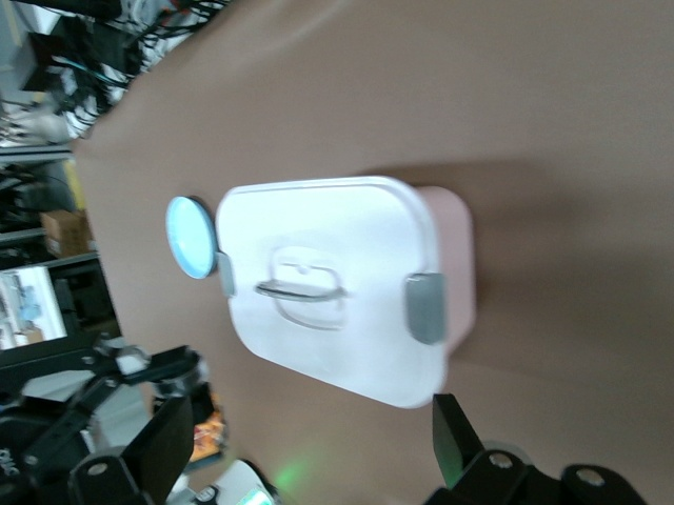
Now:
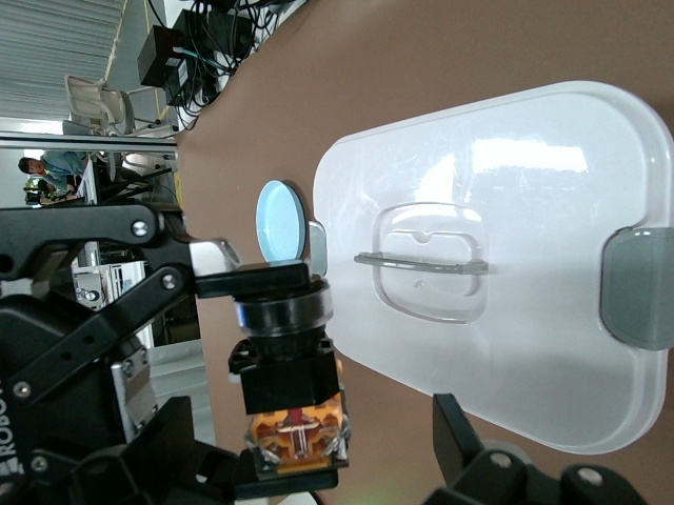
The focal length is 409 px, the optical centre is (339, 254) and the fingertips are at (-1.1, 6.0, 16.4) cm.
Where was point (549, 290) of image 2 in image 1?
[379, 309]
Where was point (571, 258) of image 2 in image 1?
[388, 289]
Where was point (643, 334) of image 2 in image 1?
[426, 336]
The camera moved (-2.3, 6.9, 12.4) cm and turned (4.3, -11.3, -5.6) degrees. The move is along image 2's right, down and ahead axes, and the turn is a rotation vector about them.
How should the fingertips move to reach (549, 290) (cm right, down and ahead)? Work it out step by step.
Match in image 1: (379, 309)
Lens distortion: small
Corrected for the turn = (379, 309) rotated by (-4.3, 11.3, 5.6) degrees = (457, 351)
Disparity in x = 457 - 549 = -92 px
Pixels from centre = 457 - 339 = 118 px
Depth = (focal length * move right - pixels from centre * move ahead) / disparity = (409 * (-2.3) - 118 * 12.4) / (-92) = (-940.7 - 1463.2) / (-92) = -2403.9 / (-92) = 26.1 cm
Right of the camera = (x - centre x) * depth / focal length = (549 - 339) * 26.1 / 409 = 13.4 cm
Down from the camera = (y - centre y) * depth / focal length = (290 - 254) * 26.1 / 409 = 2.3 cm
Offset = (right, down, depth) - fingertips = (13.4, 2.3, 26.1) - (-1.1, 6.0, 16.4) = (14.5, -3.7, 9.7) cm
Between the fingers? no
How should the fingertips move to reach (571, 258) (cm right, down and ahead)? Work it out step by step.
Match in image 1: (388, 289)
Lens distortion: small
Corrected for the turn = (388, 289) rotated by (-4.3, 11.3, 5.6) degrees = (468, 331)
Disparity in x = 468 - 571 = -103 px
Pixels from centre = 468 - 339 = 129 px
Depth = (focal length * move right - pixels from centre * move ahead) / disparity = (409 * (-2.3) - 129 * 12.4) / (-103) = (-940.7 - 1599.6) / (-103) = -2540.3 / (-103) = 24.7 cm
Right of the camera = (x - centre x) * depth / focal length = (571 - 339) * 24.7 / 409 = 14.0 cm
Down from the camera = (y - centre y) * depth / focal length = (258 - 254) * 24.7 / 409 = 0.2 cm
Offset = (right, down, depth) - fingertips = (14.0, 0.2, 24.7) - (-1.1, 6.0, 16.4) = (15.1, -5.8, 8.3) cm
Between the fingers? no
